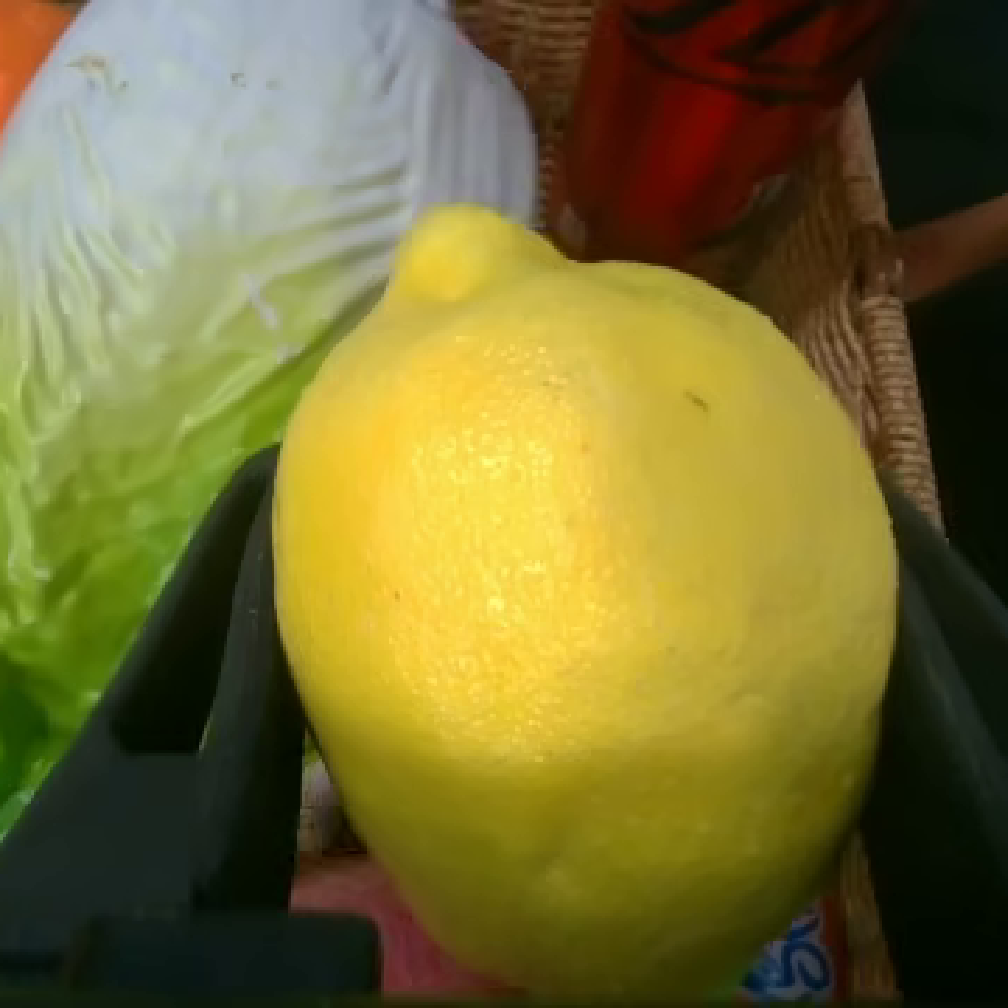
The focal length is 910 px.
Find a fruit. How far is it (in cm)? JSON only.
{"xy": [586, 536], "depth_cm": 7.7}
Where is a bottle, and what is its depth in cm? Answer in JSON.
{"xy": [721, 79], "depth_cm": 17.8}
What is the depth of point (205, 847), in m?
0.077
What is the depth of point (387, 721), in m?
0.082
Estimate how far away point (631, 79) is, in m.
0.190
